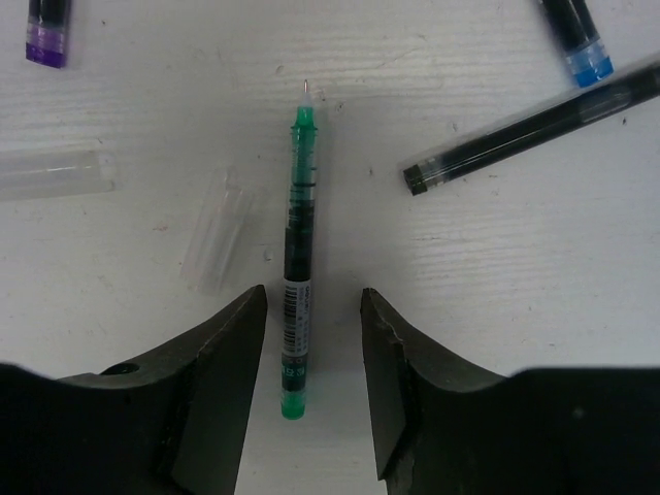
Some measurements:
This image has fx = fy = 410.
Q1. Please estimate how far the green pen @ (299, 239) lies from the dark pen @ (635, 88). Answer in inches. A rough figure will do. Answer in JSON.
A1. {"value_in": 4}

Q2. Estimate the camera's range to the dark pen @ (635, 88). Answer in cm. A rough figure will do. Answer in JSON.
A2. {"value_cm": 12}

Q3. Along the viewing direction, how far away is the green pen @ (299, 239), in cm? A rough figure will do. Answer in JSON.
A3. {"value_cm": 14}

